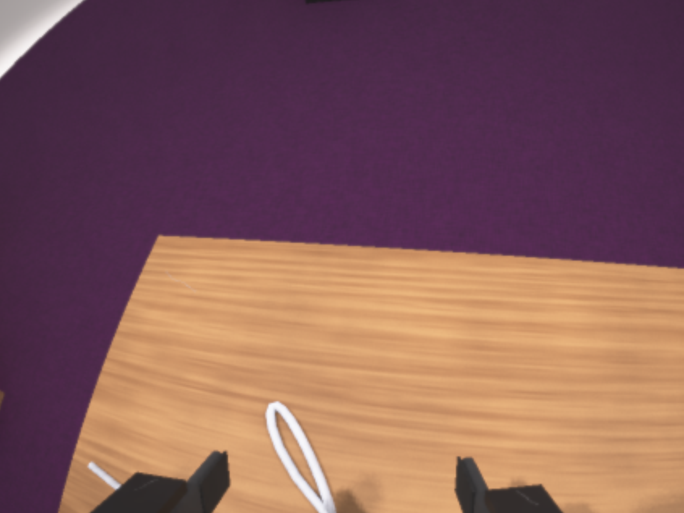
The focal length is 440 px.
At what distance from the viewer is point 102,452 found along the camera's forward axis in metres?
0.20

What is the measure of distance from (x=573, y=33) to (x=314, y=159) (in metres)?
1.44

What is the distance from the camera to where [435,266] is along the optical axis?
224 mm

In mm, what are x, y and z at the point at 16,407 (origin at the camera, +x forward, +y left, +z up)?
(1197, 1136, -506)

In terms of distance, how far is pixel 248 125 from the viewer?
1.74 meters

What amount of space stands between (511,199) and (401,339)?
118.9 centimetres

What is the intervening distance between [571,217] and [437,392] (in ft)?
3.94

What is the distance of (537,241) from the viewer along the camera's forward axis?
3.839 feet

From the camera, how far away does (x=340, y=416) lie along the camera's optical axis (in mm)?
190

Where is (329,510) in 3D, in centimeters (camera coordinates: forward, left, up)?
(16.3, 0.7, -10.5)

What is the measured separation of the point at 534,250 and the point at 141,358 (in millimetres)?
1136

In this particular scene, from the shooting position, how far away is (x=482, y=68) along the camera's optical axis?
1682 mm

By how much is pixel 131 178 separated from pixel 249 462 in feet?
5.89

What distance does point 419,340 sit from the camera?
0.20 metres

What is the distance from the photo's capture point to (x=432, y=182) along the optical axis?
136.8 cm

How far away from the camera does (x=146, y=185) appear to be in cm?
166.3

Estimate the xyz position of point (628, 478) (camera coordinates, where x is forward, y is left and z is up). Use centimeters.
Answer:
(14.5, -12.0, -9.5)
